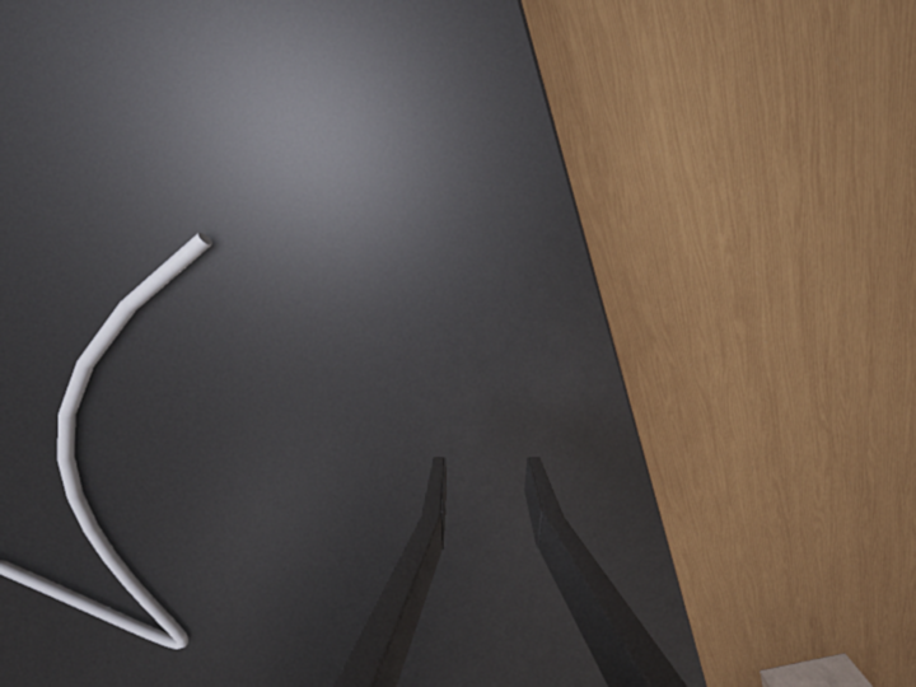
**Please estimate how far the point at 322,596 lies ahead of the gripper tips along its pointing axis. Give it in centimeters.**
6.5

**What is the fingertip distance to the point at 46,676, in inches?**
17.4

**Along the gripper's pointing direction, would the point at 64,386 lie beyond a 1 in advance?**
Yes

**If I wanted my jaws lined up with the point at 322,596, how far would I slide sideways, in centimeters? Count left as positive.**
10.7

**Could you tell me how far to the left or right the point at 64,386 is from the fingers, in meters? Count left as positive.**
0.226

